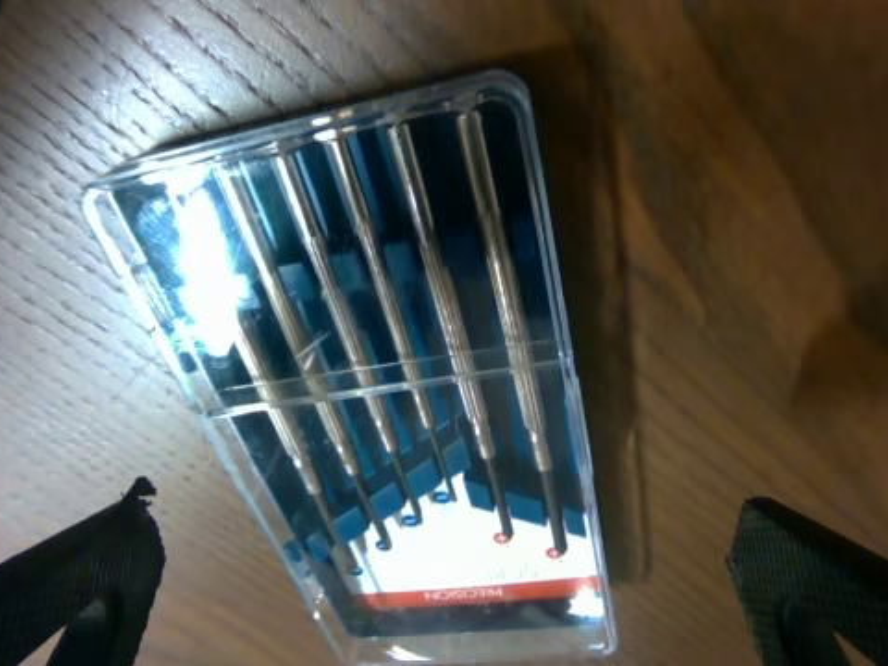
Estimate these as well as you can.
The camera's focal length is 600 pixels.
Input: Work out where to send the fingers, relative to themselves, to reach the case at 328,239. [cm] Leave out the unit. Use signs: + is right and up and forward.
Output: (-2, 4, 3)
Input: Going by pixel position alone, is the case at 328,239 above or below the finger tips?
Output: above
